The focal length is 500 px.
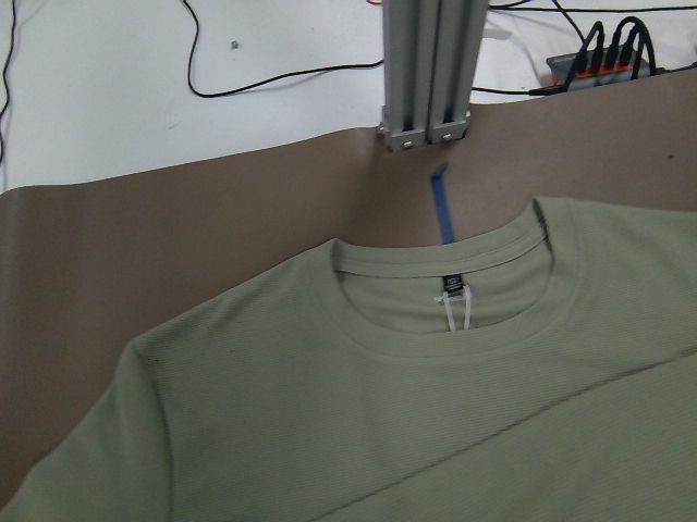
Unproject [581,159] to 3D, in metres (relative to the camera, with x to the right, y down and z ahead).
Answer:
(0.187, -0.081, 0.408)

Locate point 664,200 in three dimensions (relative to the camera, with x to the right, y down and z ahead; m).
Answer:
(0.243, -0.045, 0.388)

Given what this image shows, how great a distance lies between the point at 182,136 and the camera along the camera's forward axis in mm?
587

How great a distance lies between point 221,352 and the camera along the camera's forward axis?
0.37 meters

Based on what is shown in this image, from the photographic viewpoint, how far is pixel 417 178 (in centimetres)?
41.4

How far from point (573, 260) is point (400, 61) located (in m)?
0.19

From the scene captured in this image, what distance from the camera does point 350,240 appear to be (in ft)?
1.31

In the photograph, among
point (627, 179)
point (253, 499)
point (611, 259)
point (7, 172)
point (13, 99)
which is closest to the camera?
point (253, 499)

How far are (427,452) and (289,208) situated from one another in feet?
0.71

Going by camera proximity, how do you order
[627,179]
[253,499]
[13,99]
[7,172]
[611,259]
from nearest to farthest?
[253,499] → [611,259] → [627,179] → [7,172] → [13,99]

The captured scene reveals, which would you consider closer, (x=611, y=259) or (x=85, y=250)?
(x=611, y=259)

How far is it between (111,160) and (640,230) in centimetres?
54.3

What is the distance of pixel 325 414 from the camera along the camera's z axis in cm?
35.1

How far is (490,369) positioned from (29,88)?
2.133 ft

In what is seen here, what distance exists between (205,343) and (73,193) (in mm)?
192

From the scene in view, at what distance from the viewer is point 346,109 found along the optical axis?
582mm

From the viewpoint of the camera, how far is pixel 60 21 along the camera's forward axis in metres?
0.68

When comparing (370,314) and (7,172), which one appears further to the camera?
(7,172)

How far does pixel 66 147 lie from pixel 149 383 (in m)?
0.37

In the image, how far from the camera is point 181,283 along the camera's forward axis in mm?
401

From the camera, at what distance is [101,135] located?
1.961 feet

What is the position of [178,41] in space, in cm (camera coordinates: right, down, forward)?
(-22.1, -28.0, 64.6)
